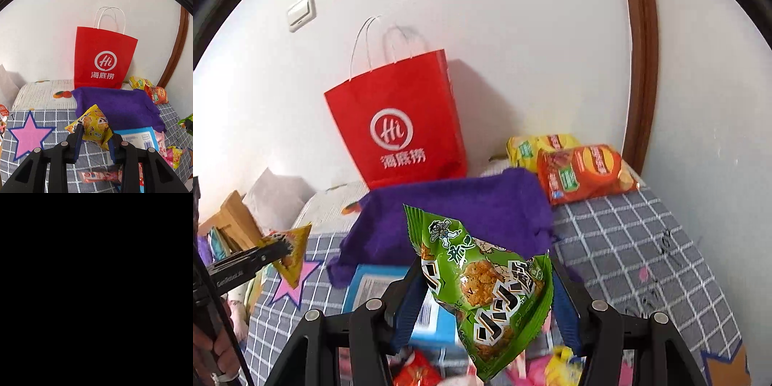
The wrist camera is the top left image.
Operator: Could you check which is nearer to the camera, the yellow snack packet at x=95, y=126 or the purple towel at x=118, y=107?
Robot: yellow snack packet
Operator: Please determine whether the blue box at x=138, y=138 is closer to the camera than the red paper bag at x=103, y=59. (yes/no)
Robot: yes
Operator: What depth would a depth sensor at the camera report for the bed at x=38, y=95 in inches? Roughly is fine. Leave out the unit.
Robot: 14
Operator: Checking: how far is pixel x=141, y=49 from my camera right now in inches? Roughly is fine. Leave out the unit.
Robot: 17
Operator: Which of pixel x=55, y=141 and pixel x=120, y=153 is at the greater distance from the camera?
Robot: pixel x=55, y=141
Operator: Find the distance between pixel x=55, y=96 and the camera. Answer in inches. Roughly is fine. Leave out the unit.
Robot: 14
